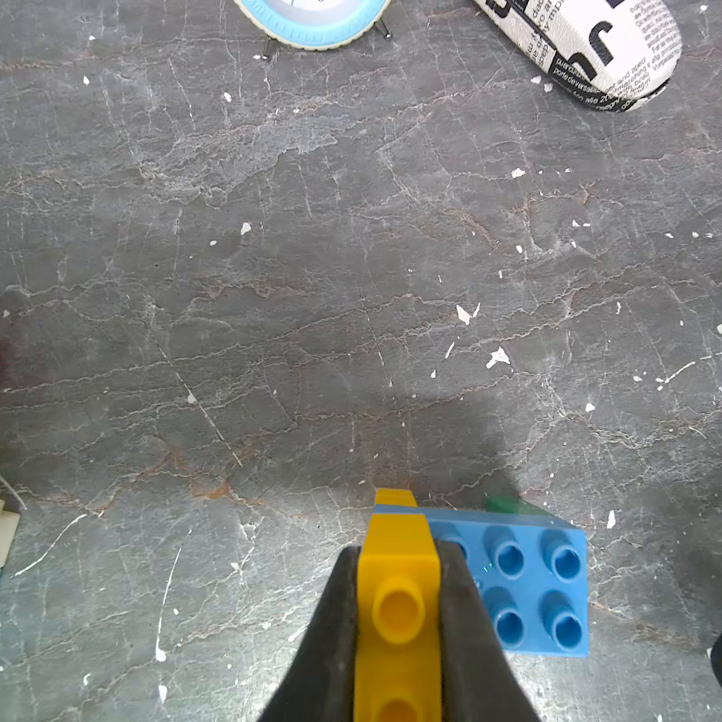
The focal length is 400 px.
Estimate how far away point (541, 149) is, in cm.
20.6
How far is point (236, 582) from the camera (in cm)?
16.3
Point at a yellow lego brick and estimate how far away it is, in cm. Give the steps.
Pixel: (398, 573)
Opposite edges: (358, 618), (438, 618)
Apparent size = 438 - 358 = 80 px
Real size: about 1.4 cm
Depth = focal length * real size / apparent size = 400 * 1.4 / 80 = 7.0 cm
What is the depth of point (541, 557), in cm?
11.6
